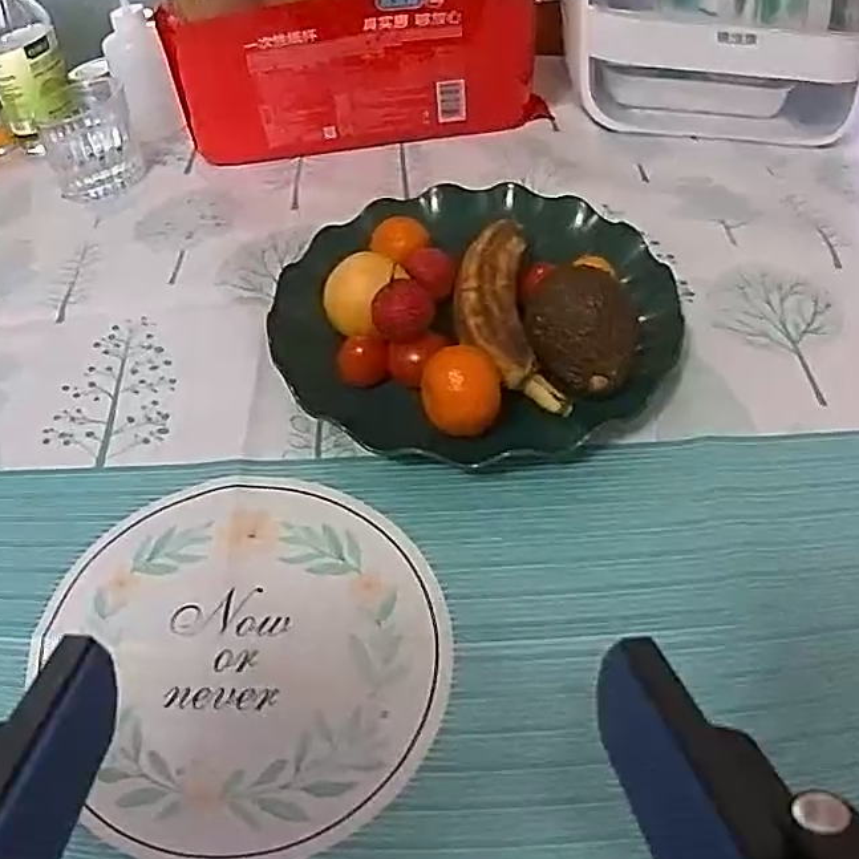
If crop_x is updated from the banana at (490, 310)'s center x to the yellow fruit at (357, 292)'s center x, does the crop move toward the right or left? Left.
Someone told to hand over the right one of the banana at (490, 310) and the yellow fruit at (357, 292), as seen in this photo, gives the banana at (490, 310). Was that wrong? No.
